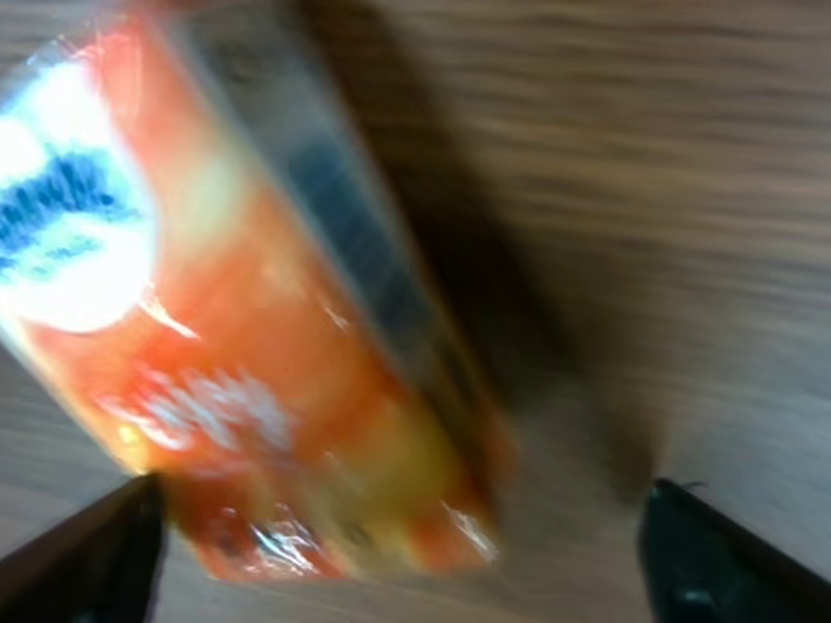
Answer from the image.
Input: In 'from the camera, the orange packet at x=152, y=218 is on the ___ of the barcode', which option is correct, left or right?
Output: left
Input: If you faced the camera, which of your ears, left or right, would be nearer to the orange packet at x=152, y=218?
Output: right
